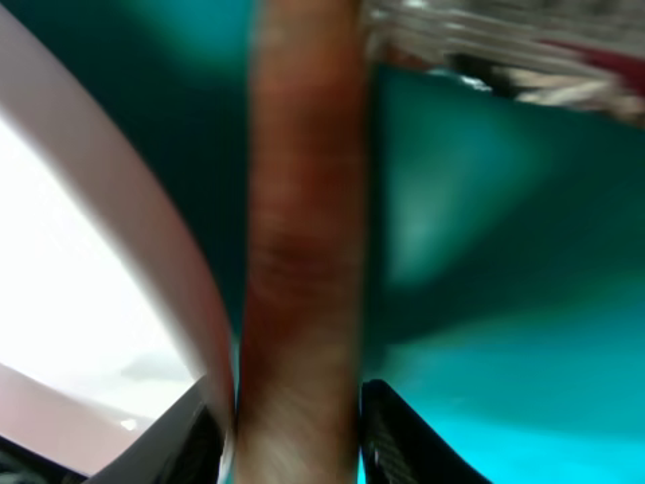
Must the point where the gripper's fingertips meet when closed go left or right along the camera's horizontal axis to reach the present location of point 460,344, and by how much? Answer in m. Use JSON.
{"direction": "right", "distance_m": 0.037}

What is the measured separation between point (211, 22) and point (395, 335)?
7.5 centimetres

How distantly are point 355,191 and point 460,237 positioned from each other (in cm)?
2.2

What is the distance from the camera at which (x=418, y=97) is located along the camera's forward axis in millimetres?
72

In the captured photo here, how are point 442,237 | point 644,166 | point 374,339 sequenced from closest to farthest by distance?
point 644,166 → point 442,237 → point 374,339

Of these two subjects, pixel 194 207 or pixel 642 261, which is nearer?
pixel 642 261

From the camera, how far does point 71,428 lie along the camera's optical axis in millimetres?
154

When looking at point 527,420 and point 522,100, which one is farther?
point 527,420

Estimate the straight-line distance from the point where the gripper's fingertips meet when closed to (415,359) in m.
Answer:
0.032

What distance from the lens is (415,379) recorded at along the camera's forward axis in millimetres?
110

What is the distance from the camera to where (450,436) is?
0.120 metres

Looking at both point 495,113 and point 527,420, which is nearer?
point 495,113

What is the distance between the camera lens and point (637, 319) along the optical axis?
80mm

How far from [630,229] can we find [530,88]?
0.092 feet

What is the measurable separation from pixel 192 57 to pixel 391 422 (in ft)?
0.236

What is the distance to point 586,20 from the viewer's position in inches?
2.19

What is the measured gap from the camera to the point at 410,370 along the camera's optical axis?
0.109 metres

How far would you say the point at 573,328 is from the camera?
0.086m

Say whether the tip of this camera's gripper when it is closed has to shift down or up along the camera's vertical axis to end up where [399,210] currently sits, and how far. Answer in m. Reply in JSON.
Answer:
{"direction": "up", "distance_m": 0.040}

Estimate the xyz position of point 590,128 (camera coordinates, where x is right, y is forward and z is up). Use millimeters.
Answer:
(38, 63, 16)

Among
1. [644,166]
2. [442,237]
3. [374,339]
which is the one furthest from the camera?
[374,339]

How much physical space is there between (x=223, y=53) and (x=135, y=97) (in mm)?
22

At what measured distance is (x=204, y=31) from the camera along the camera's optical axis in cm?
7.3

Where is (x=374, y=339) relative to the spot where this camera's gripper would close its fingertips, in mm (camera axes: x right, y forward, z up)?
(19, 11, 11)

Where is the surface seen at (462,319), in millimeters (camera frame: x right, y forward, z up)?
(29, 94, -16)

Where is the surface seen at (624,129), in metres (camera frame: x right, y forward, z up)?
(0.041, 0.062, 0.015)

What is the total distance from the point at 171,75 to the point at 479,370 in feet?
0.296
